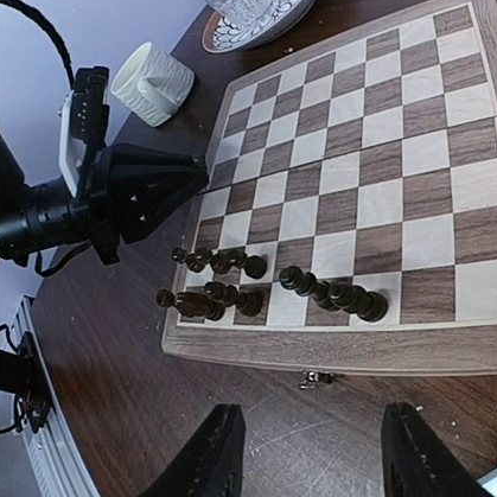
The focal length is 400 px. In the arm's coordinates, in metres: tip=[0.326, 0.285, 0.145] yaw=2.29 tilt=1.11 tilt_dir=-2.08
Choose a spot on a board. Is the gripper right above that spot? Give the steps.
Board: at (395, 165)
Going straight down, the gripper lands at: (454, 425)
Offset right in the image ≈ -0.003 m
Offset up in the image ≈ 0.154 m
Image right, in the arm's axes = (cos(yaw), sin(yaw)) = (cos(2.29), sin(2.29)) = (-0.659, 0.752)
Image up, in the arm's axes = (-sin(yaw), cos(yaw)) = (-0.752, -0.659)
Move = offset right × image right + offset up × image up = -0.003 × (-0.659, 0.752) + 0.154 × (-0.752, -0.659) = (-0.114, -0.104) m
New position = tip + move = (0.326, 0.285) + (-0.114, -0.104) = (0.212, 0.181) m
Distance to move = √((-0.114)² + (-0.104)²) = 0.154 m
Lined up (within 0.02 m)? 0.154 ≥ 0.02, so no
